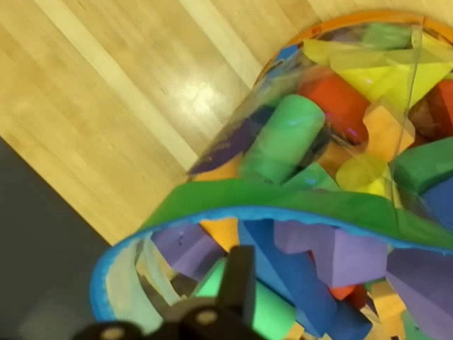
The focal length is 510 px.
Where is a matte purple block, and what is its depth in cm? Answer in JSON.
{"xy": [350, 255], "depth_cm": 29.0}
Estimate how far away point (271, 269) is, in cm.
37.7
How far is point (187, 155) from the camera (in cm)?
60.0
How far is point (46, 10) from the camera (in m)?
0.541
